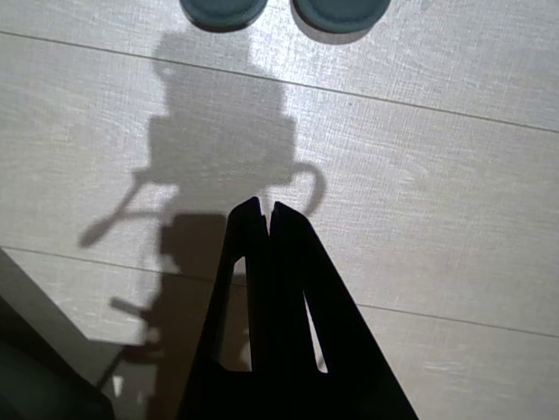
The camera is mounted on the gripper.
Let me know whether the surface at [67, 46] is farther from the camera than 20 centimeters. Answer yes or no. Yes.
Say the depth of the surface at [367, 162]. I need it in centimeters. 47.0 centimeters.
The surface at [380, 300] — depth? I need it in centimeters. 50.3 centimeters.
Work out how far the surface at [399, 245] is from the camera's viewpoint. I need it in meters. 0.492 meters.
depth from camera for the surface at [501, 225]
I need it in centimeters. 49.7 centimeters.
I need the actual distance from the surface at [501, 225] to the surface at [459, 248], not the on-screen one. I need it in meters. 0.045 meters.
